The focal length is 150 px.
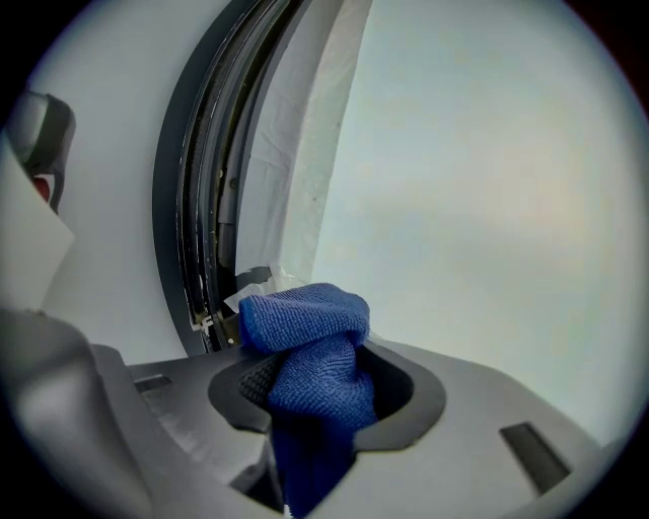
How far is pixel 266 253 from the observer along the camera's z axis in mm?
162

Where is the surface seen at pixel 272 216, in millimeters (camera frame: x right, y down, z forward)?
(-55, -43, 150)

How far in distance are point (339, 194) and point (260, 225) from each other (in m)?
0.085

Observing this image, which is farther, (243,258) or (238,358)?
(243,258)

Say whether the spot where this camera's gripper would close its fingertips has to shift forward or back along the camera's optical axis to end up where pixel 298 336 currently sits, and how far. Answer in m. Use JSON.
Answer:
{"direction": "back", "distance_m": 0.033}

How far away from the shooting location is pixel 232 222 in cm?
13.2

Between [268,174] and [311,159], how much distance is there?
0.044 meters

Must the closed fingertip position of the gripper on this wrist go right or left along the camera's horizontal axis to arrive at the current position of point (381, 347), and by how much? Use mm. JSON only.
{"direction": "right", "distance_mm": 40}

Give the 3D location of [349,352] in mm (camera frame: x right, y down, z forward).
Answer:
(14, 55, 81)

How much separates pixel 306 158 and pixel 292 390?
176mm

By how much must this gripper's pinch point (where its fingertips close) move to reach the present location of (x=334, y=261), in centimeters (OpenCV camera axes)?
(1.4, -5.1, 1.9)

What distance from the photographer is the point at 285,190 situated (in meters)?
0.148

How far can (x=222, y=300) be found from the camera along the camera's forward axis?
151 mm

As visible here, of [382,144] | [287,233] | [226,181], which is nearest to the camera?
[382,144]

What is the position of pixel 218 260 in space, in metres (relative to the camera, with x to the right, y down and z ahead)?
(-0.111, 0.002, 0.140)

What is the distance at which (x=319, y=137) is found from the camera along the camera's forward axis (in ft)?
0.380

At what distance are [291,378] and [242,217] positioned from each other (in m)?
0.134

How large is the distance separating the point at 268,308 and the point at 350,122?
0.141m

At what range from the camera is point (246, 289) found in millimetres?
160

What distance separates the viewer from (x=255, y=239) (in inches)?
5.80

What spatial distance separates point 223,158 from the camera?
10.9 cm

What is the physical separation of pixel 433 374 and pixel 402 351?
24 millimetres

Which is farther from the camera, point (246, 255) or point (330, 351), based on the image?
point (246, 255)

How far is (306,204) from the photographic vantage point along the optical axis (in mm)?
137

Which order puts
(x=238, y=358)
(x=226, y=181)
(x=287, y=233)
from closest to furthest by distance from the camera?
1. (x=238, y=358)
2. (x=226, y=181)
3. (x=287, y=233)

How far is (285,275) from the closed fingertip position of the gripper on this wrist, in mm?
81

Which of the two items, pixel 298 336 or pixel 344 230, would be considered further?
pixel 344 230
